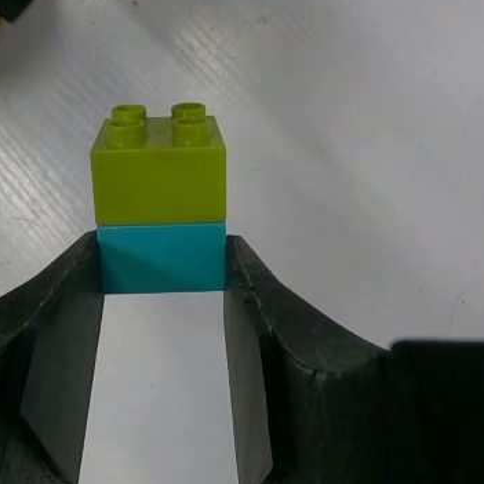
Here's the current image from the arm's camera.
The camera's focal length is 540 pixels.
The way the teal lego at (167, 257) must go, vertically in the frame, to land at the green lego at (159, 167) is up.
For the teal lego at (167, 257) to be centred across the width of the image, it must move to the right.
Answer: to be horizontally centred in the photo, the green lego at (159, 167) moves right.
